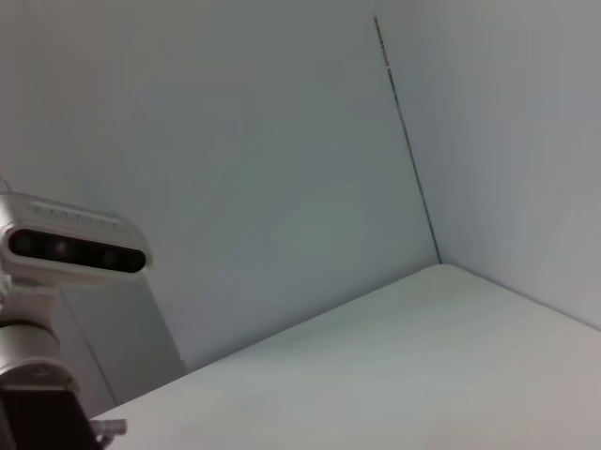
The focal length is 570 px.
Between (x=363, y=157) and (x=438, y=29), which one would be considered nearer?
(x=438, y=29)

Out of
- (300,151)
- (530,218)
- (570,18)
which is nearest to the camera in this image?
(570,18)

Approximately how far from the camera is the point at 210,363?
2.656ft

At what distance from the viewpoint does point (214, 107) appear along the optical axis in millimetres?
746

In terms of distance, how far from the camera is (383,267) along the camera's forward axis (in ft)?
2.858

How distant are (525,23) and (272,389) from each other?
0.482 m

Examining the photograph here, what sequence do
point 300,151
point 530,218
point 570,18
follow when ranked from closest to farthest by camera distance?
point 570,18, point 530,218, point 300,151

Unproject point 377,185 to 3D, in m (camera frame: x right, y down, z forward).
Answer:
(0.106, -0.061, 0.844)

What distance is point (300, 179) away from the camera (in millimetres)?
804

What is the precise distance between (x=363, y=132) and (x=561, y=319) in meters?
0.359

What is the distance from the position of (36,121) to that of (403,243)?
538 millimetres

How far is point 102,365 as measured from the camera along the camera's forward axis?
3.432 feet

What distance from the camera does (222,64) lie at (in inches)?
28.99

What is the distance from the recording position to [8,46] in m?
0.669

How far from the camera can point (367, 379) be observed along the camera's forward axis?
651 mm

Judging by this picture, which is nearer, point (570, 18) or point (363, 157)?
point (570, 18)

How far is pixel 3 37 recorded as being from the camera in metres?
0.667

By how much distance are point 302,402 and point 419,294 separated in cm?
24.1

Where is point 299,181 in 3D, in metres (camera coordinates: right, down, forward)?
(-0.011, -0.064, 0.804)

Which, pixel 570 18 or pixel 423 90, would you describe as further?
pixel 423 90

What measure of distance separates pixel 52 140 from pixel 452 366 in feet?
1.836

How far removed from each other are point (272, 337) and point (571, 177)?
0.445 meters

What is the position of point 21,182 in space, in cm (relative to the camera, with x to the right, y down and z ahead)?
(-36.6, -5.6, 73.5)
